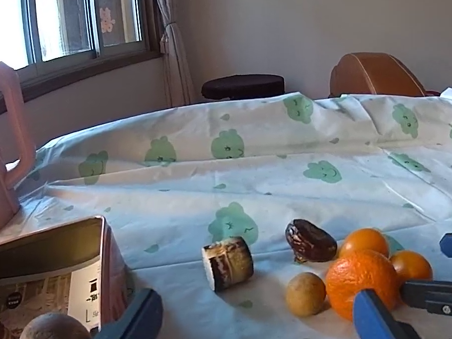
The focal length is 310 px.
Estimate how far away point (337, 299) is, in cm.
17.1
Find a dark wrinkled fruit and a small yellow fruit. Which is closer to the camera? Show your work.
Dark wrinkled fruit: at (310, 244), depth ≈ 21.5 cm
Small yellow fruit: at (305, 295), depth ≈ 17.9 cm
Compare the depths: 17.9 < 21.5
Answer: small yellow fruit
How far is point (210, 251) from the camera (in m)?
0.20
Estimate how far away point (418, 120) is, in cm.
43.1
